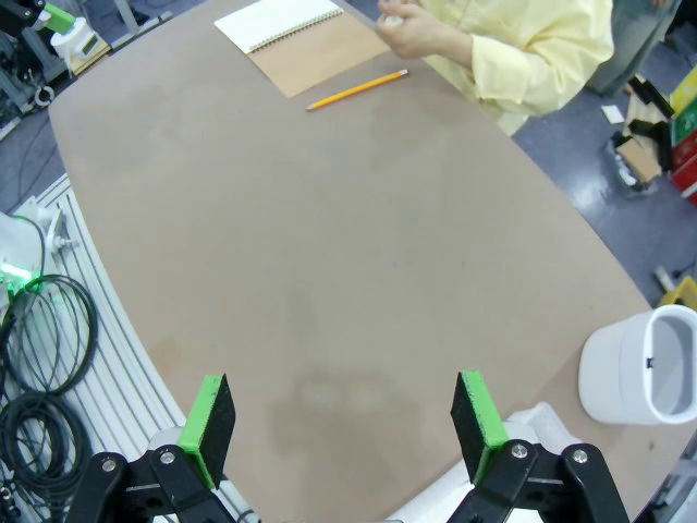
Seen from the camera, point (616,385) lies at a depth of 36 cm.
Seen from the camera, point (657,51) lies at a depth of 202 cm.
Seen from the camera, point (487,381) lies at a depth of 45 cm.
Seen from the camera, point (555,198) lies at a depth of 52 cm.
